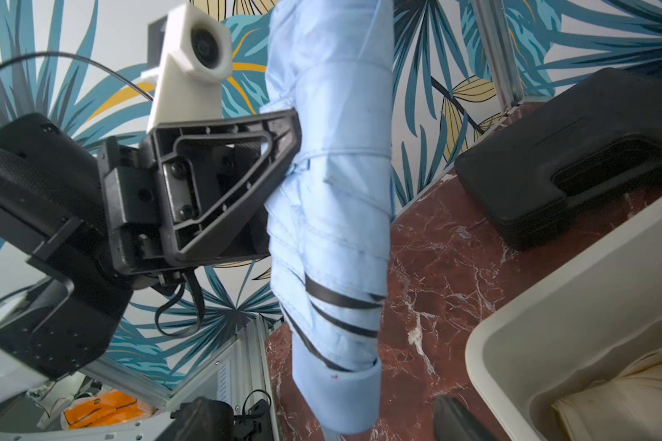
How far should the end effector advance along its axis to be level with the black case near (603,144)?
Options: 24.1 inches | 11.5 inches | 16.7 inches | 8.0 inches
11.5 inches

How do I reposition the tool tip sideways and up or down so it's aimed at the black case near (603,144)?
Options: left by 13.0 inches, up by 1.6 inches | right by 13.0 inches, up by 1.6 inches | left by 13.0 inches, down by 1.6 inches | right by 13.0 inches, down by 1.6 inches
right by 13.0 inches, up by 1.6 inches

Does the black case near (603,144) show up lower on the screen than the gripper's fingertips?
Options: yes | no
no

